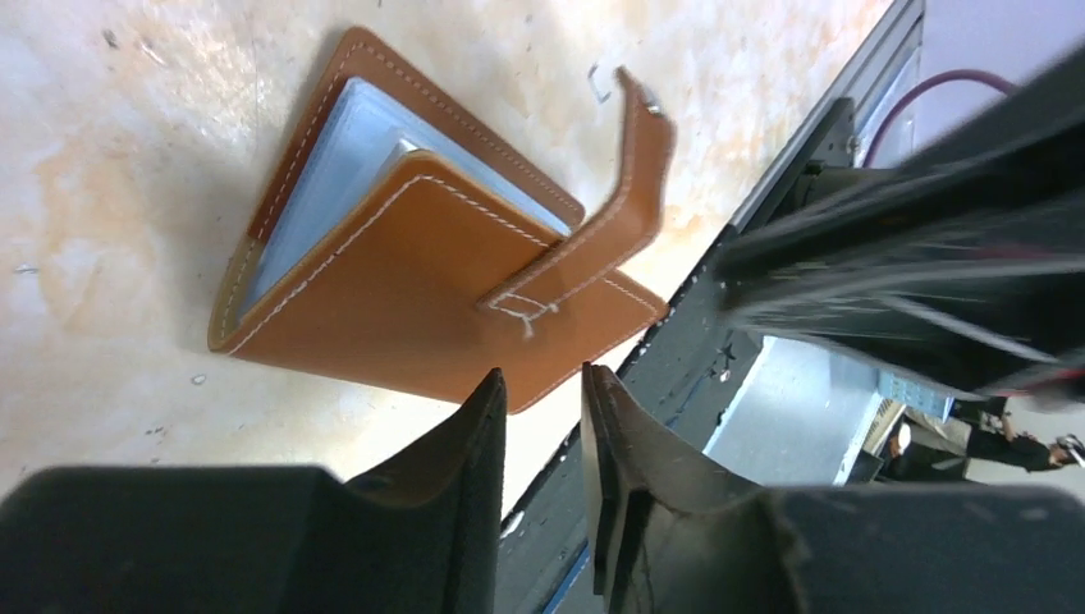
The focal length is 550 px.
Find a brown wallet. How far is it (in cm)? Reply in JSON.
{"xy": [442, 291], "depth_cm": 12.9}
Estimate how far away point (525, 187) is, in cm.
19.4
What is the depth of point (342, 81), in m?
0.14
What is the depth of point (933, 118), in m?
0.58
